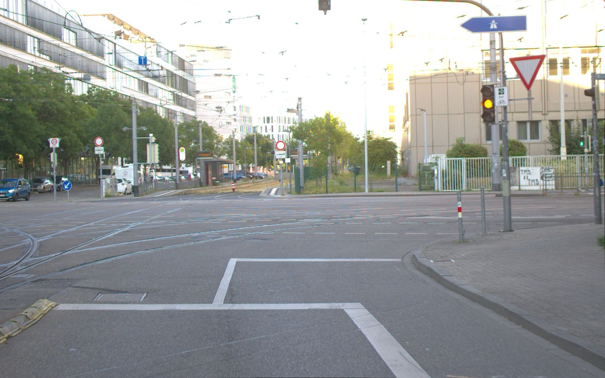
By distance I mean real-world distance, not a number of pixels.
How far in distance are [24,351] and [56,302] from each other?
3.52m

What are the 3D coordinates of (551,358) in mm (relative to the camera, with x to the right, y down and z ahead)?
(2105, 1444, 9044)

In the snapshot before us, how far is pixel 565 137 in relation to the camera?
75084 millimetres

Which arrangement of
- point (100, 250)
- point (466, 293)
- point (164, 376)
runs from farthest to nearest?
point (100, 250) → point (466, 293) → point (164, 376)

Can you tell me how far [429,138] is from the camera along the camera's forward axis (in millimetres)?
79784

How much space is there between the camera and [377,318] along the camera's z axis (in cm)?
1149

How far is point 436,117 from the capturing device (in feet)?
261

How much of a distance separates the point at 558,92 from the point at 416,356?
7271 cm

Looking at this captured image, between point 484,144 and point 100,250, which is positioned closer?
point 100,250

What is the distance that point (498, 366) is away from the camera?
8.64 metres

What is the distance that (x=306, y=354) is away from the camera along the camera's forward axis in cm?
922

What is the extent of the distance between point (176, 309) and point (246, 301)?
1.03 metres

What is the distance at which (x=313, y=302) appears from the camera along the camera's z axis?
1282 cm

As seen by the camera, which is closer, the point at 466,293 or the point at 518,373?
the point at 518,373

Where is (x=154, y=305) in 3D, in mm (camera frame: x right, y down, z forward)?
(-1704, 1402, 12634)

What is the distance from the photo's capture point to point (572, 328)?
10.2 m

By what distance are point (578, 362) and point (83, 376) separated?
3.99 m

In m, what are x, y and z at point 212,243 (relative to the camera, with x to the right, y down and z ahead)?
(-1.85, 1.21, 22.64)

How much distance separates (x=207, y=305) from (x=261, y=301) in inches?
27.8

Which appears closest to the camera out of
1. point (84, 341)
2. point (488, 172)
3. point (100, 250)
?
point (84, 341)

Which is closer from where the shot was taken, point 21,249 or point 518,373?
point 518,373

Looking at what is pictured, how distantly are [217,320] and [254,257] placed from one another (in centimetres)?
788

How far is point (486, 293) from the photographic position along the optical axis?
1315 centimetres
